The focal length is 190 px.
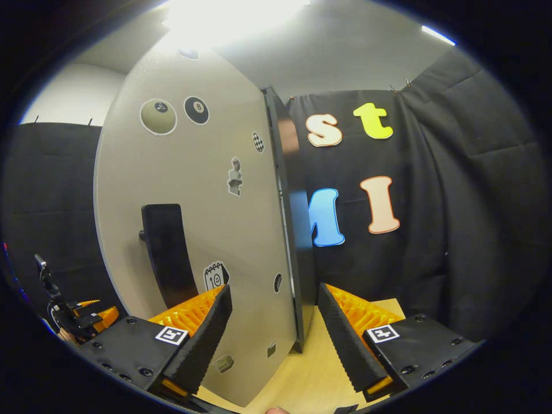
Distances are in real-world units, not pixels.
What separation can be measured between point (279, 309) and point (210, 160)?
0.348m

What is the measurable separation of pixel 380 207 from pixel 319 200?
0.321m

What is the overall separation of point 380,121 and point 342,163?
428 millimetres

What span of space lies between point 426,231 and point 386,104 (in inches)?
36.22

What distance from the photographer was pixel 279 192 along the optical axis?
16.59 inches

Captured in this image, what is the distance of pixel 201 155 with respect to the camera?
21.3 centimetres

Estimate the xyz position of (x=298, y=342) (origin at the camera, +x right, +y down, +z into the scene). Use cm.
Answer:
(6.8, 44.2, 39.2)

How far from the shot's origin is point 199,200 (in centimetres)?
20.2

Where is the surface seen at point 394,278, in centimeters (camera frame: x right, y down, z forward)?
(61.9, 41.5, 74.1)

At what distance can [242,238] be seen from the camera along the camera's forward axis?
269mm

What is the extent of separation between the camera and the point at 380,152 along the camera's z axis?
2.806ft

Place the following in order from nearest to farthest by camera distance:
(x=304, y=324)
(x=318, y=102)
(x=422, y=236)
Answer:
(x=304, y=324) < (x=422, y=236) < (x=318, y=102)

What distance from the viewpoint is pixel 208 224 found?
8.31 inches

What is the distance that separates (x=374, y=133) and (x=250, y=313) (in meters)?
1.109

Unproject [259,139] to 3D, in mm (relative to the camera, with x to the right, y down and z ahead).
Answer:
(-36, -165, 371)

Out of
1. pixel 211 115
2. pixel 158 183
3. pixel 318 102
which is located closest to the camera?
pixel 158 183

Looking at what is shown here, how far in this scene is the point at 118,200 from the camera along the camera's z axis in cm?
11.3

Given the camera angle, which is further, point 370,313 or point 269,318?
point 269,318

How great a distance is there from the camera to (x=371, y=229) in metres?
0.821

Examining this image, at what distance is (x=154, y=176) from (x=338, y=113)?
114.4 centimetres

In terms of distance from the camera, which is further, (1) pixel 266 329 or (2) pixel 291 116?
(2) pixel 291 116

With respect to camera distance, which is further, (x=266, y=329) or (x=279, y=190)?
(x=279, y=190)

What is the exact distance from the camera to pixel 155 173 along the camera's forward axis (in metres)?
0.151
